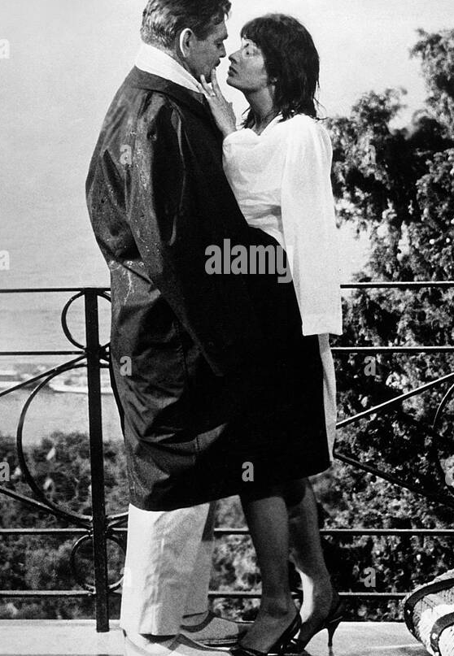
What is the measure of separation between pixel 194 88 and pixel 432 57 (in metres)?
2.57

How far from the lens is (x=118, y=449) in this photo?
6602mm

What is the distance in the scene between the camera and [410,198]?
6567 millimetres

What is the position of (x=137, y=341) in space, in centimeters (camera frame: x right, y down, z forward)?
(-26, 4, 394)

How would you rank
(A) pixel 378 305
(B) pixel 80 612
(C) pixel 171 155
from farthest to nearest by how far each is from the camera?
(B) pixel 80 612
(A) pixel 378 305
(C) pixel 171 155

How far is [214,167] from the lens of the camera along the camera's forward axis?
3.89 m

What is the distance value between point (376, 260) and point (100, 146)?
9.05 ft

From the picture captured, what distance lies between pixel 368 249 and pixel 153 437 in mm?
2759

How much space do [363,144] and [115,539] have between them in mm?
2305

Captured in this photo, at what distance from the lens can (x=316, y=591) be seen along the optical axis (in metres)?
4.16

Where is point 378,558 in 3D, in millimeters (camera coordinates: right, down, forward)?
(843, 1282, 7415)

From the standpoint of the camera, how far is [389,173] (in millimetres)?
6422

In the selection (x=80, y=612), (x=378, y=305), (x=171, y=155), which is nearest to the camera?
(x=171, y=155)

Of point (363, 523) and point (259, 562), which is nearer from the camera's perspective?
point (259, 562)

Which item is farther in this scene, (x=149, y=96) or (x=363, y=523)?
(x=363, y=523)

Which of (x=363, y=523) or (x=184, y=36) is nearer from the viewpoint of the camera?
(x=184, y=36)

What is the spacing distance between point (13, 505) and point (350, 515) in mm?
2372

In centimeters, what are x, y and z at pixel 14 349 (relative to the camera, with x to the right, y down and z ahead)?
(-100, 10, 630)

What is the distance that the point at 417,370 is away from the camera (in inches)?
270

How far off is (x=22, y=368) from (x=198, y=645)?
9.97 ft

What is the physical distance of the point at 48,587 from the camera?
7724 millimetres

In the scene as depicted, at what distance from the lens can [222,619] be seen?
14.0 ft

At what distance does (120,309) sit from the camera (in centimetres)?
399
